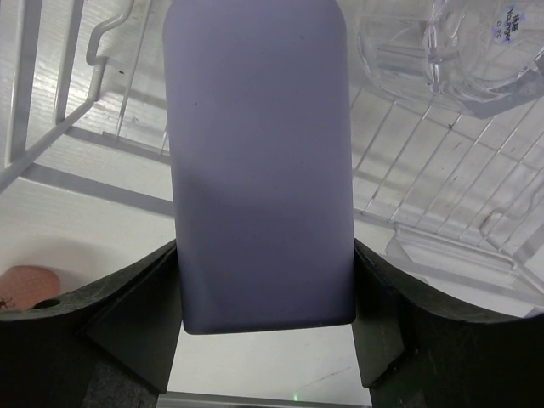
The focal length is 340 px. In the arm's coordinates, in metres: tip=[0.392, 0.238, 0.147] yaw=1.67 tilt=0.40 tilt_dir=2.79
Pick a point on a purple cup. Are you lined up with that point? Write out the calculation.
Purple cup: at (259, 161)
Spot straight below the gripper: (266, 243)
Error right in the picture: about -0.005 m
Error up in the picture: about 0.050 m
Picture right, in the arm's axes = (cos(yaw), sin(yaw)) = (cos(1.67), sin(1.67)) = (-0.099, 0.995)
Picture up, in the arm's axes = (-sin(yaw), cos(yaw)) = (-0.995, -0.099)
Move = error right * picture right + error up * picture up = -0.005 * (-0.099, 0.995) + 0.050 * (-0.995, -0.099) = (-0.049, -0.010) m
New position = tip + move = (0.392, 0.238) + (-0.049, -0.010) = (0.343, 0.228) m
Distance to move = sqrt((-0.049)^2 + (-0.010)^2) = 0.050 m
Lined up (within 0.02 m)? 0.050 >= 0.02, so no
